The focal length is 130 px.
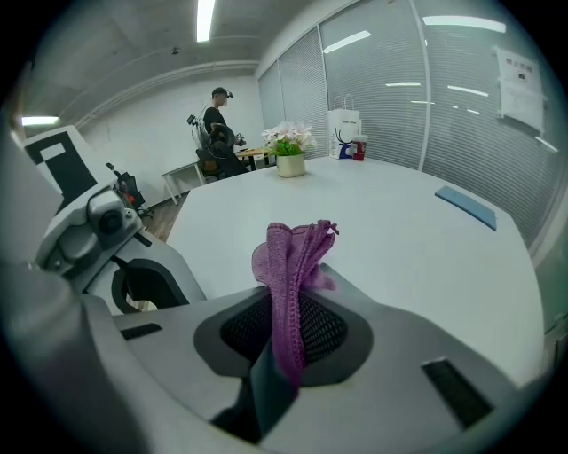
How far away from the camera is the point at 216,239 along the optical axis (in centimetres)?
21.9

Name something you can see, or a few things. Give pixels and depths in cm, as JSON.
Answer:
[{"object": "purple cloth", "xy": [293, 258], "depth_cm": 10.4}]

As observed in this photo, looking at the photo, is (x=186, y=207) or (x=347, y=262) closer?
(x=347, y=262)

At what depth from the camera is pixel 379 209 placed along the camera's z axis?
0.24 m

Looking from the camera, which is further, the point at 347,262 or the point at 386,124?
the point at 386,124

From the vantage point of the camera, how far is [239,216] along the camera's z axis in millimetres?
277

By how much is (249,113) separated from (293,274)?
3.69m

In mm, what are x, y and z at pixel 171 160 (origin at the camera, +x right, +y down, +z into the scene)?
(-2682, -1473, 2441)

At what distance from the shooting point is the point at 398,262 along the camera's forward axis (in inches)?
5.39

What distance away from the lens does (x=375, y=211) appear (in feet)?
0.77

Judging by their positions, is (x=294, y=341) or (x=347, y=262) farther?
(x=347, y=262)

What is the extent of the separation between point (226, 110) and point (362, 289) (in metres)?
3.77

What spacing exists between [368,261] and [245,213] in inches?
9.68

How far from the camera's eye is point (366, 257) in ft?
0.50

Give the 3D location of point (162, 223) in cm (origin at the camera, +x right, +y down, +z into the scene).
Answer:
(-242.1, -0.1, 211.4)

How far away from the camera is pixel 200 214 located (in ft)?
1.04

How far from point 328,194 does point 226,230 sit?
9.64 inches

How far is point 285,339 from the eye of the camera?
84 millimetres
